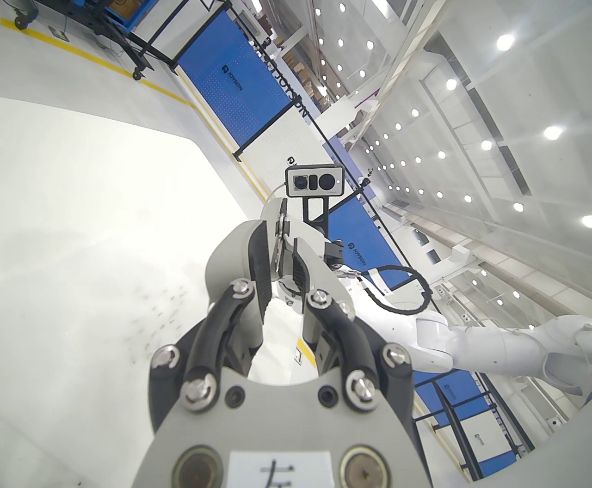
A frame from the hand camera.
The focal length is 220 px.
Which is the more distant of the surface at (255, 48) and the key @ (278, 245)?
surface at (255, 48)
Out of the surface at (70, 58) and the surface at (329, 43), which is closer in?
surface at (70, 58)
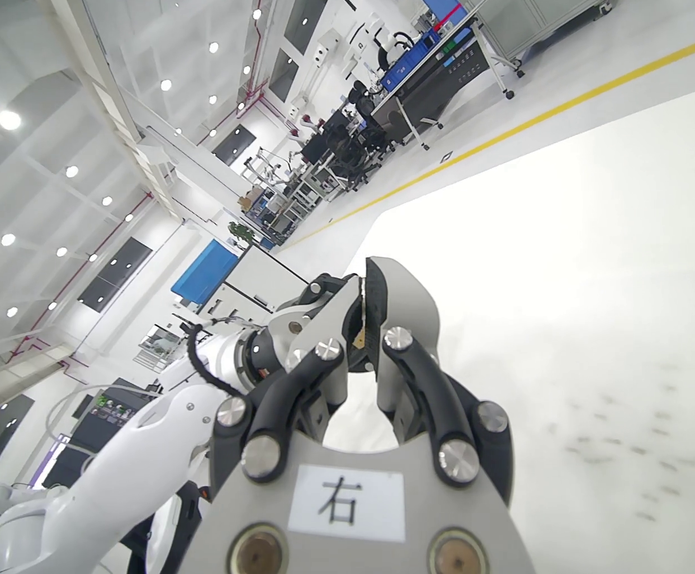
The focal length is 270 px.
Which is the more distant of the surface at (495, 24) and the surface at (372, 74)?
surface at (372, 74)
Out of the surface at (164, 204) and the surface at (67, 180), which is closer in?
surface at (67, 180)
